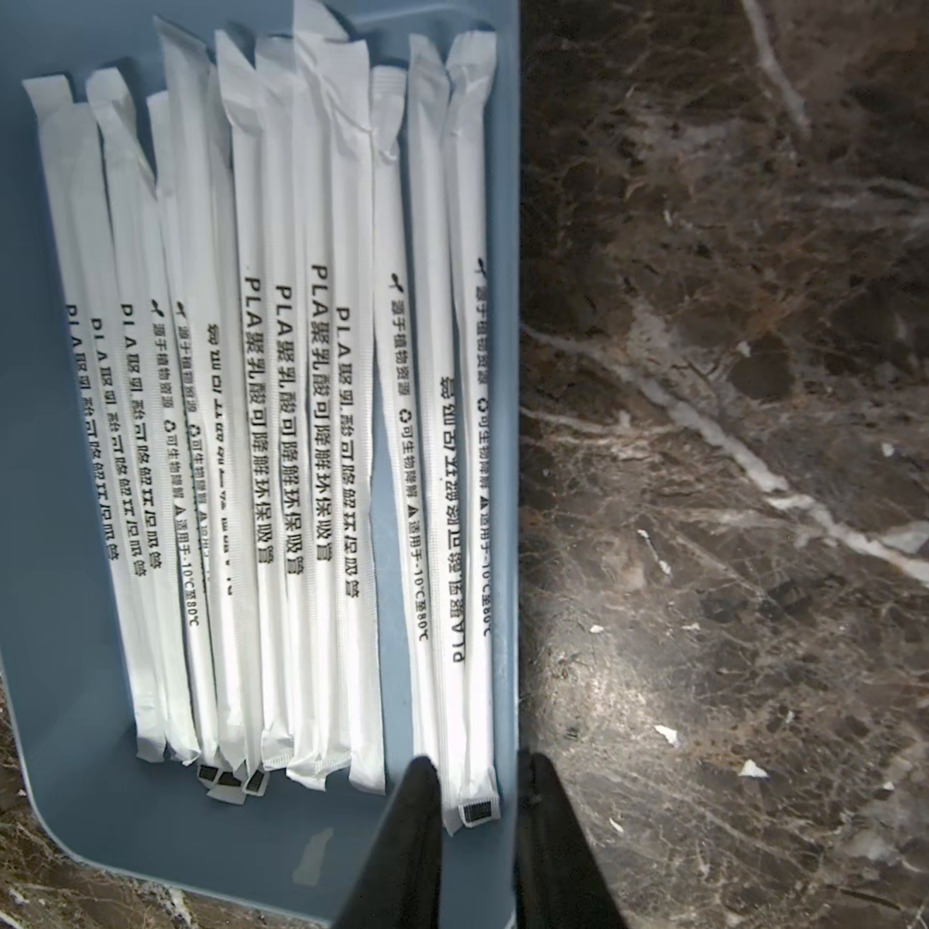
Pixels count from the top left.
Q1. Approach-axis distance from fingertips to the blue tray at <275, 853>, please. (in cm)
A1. 5.1 centimetres

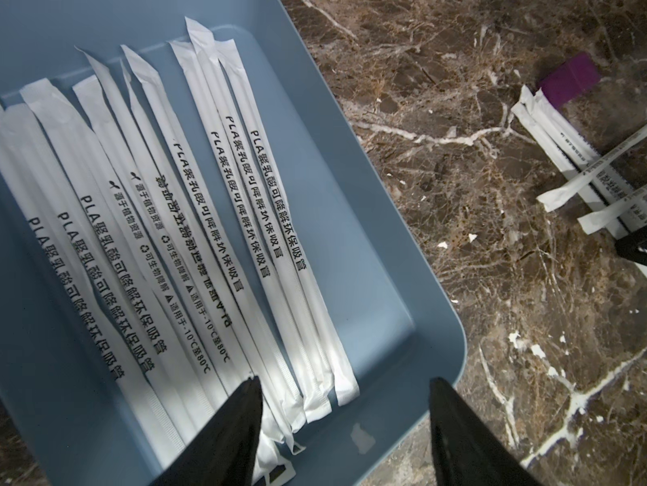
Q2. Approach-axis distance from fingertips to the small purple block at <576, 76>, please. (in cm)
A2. 20.6 centimetres

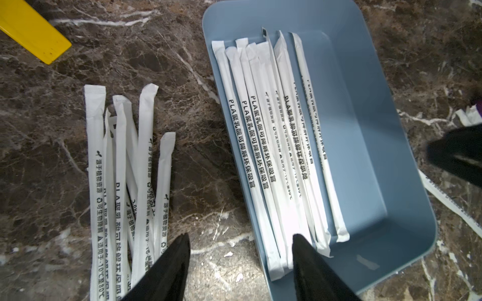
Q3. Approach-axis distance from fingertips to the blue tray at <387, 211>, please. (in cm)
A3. 8.7 centimetres

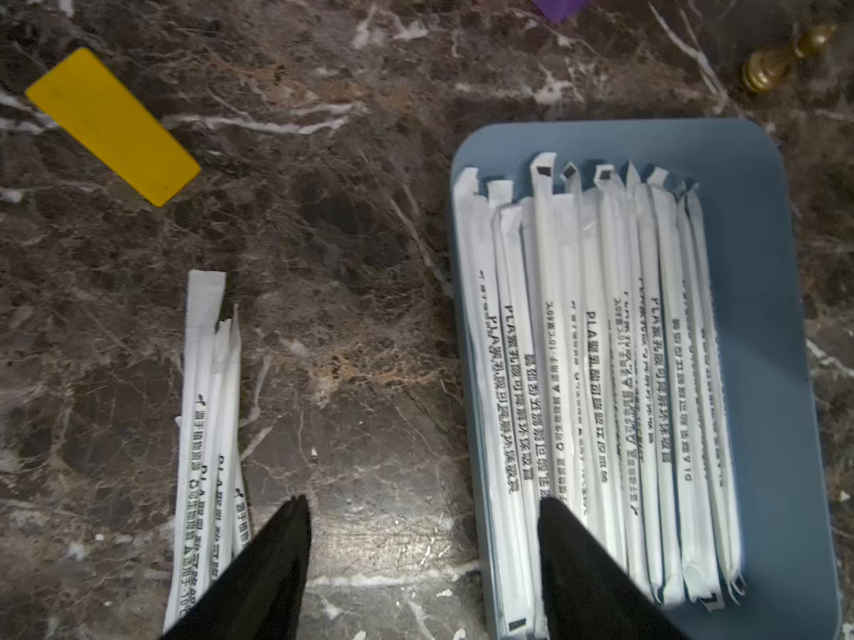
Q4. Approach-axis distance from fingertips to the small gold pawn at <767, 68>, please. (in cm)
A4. 21.0 centimetres

